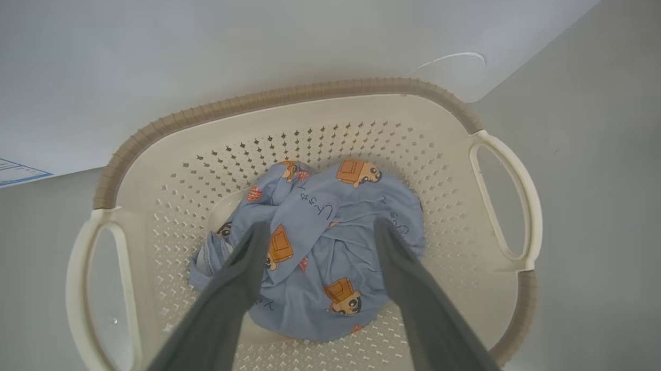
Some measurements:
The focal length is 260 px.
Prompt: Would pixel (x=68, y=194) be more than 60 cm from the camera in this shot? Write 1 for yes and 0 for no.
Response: 0

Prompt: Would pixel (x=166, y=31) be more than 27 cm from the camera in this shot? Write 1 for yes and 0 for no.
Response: 0

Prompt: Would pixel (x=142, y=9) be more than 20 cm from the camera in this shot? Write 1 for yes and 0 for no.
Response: 0

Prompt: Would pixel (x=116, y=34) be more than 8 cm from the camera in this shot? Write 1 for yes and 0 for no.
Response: 1

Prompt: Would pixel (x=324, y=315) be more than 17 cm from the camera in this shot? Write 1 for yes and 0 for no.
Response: 1

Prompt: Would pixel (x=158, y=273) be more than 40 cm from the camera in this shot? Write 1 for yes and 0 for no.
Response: 0

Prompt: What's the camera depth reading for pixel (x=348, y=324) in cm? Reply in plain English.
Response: Close to 26 cm.

